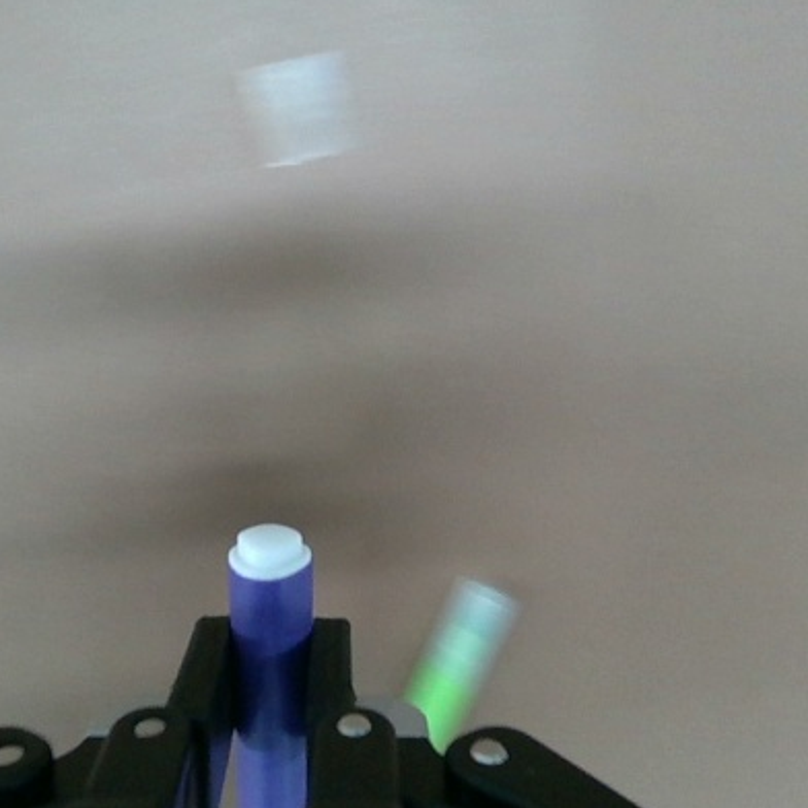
Is the green pen at (x=462, y=656) wider than a width of 50 mm? (yes/no) -> no
Holding the camera still, in which sideways direction must the purple pen at (x=268, y=611) be moved to be centred in the image? -> right
If you use the purple pen at (x=268, y=611) as a reference, is the green pen at (x=462, y=656) on the left or the right in the photo? -> right
Relative to where the green pen at (x=462, y=656) is, is the purple pen at (x=268, y=611) closer to the lens or farther from it? -> closer
